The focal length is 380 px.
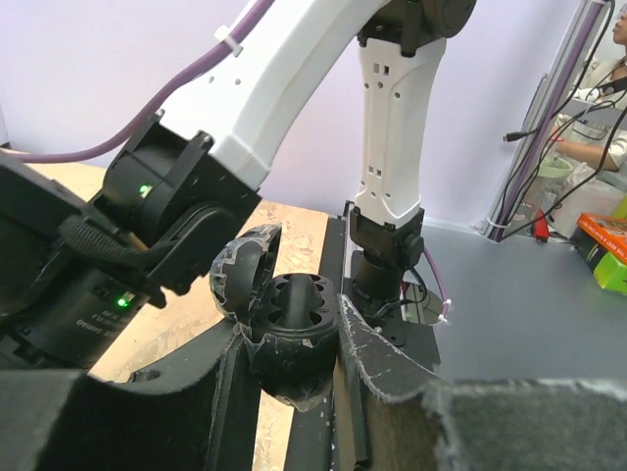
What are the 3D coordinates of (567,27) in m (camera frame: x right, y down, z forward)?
(0.396, -0.335, 0.603)

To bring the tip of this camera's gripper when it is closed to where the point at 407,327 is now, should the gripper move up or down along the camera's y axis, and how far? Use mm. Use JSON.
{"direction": "down", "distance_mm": 91}

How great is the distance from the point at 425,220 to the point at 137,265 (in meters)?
0.661

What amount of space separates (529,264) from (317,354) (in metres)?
0.716

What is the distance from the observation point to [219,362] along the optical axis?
0.265 ft

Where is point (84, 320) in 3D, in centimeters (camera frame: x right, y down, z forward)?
(-12.0, 4.2, 19.3)

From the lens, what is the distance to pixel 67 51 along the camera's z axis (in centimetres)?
70.3

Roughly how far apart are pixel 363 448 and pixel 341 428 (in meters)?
0.026

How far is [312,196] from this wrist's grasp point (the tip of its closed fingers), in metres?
0.659

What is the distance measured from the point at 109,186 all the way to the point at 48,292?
6.6cm

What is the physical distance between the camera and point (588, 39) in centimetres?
58.2

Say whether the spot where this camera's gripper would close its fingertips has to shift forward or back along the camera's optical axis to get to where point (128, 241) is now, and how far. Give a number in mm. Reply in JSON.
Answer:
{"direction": "forward", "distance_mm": 54}

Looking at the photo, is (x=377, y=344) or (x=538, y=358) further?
(x=538, y=358)

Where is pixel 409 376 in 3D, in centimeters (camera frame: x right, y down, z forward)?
(1.8, 2.7, 7.4)

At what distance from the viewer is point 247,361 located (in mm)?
96

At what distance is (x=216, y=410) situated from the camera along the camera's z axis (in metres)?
0.063

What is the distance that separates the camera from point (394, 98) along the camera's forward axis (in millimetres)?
338

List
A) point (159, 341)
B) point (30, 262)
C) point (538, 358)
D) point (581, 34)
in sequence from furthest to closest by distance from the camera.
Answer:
point (581, 34)
point (538, 358)
point (159, 341)
point (30, 262)

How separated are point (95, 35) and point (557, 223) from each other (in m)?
0.987

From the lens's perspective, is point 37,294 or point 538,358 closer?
point 37,294

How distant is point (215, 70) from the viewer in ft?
0.712

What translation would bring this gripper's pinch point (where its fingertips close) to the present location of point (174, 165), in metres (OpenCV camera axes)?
(-0.068, -0.063, 0.051)

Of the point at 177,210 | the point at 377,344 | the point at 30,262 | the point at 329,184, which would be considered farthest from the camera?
the point at 329,184

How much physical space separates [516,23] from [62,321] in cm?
72.3

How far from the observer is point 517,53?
24.71 inches

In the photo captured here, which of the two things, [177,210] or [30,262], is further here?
[177,210]

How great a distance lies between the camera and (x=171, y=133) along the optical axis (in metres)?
0.215
